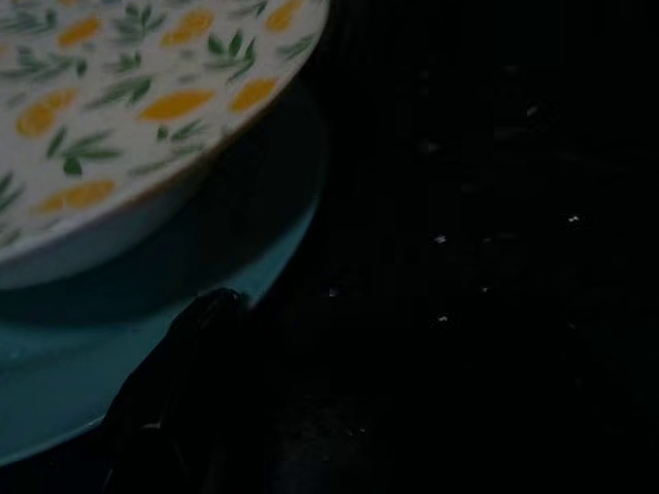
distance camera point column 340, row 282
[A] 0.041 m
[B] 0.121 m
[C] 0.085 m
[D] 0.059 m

B

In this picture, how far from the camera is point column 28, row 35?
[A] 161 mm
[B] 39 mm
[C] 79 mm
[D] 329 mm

A

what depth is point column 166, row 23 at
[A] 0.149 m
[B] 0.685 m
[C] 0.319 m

A

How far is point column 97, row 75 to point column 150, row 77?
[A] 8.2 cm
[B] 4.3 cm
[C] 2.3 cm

C

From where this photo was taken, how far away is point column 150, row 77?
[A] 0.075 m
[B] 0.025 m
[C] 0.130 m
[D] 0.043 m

C

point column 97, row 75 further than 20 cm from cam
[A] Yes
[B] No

B

